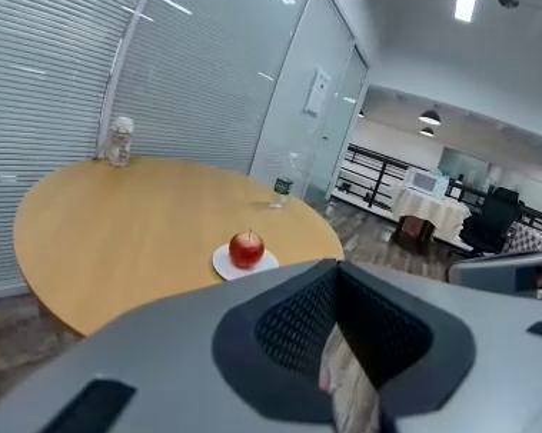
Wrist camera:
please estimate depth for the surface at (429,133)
The depth is 3.46m.
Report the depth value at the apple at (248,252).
Close to 0.49m.
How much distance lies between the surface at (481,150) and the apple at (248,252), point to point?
Estimated: 5.06m.
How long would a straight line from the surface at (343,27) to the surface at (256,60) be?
About 1.39m, straight-line.
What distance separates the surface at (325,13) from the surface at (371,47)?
Approximately 1.45m.
